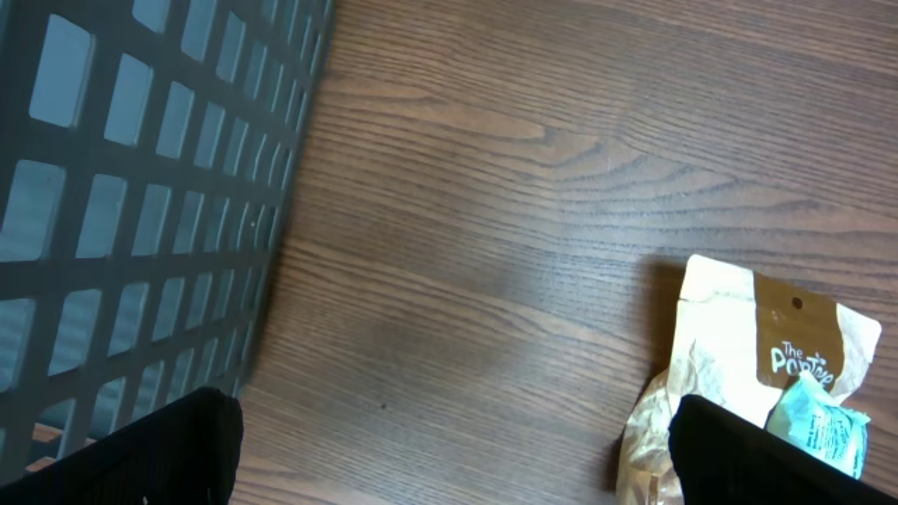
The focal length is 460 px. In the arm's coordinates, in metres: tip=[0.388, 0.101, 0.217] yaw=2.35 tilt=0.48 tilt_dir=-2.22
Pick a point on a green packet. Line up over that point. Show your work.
Green packet: pixel (821, 427)
Going straight down, the gripper lands at: (470, 307)
Error right in the picture ≈ 0.185 m
Error up in the picture ≈ -0.052 m
Picture right, in the arm's axes = (cos(yaw), sin(yaw)) = (cos(2.35), sin(2.35)) = (-0.703, 0.711)
Picture up, in the arm's axes = (-sin(yaw), cos(yaw)) = (-0.711, -0.703)
Move = error right × picture right + error up × picture up = 0.185 × (-0.703, 0.711) + (-0.052) × (-0.711, -0.703) = (-0.093, 0.168) m
Target = tip + move = (0.388, 0.101) + (-0.093, 0.168) = (0.295, 0.269) m
Distance to move = √((-0.093)² + 0.168²) = 0.192 m
Lined up before the move (within 0.02 m)? 0.192 ≥ 0.02, so no
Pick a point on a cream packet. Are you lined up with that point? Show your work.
Cream packet: pixel (762, 330)
Going straight down, the gripper lands at: (470, 307)
Error right in the picture ≈ 0.165 m
Error up in the picture ≈ -0.005 m
Picture right, in the arm's axes = (cos(yaw), sin(yaw)) = (cos(2.35), sin(2.35)) = (-0.703, 0.711)
Picture up, in the arm's axes = (-sin(yaw), cos(yaw)) = (-0.711, -0.703)
Move = error right × picture right + error up × picture up = 0.165 × (-0.703, 0.711) + (-0.005) × (-0.711, -0.703) = (-0.112, 0.121) m
Target = tip + move = (0.388, 0.101) + (-0.112, 0.121) = (0.276, 0.222) m
Distance to move = √((-0.112)² + 0.121²) = 0.165 m
Lined up (within 0.02 m)? 0.165 ≥ 0.02, so no
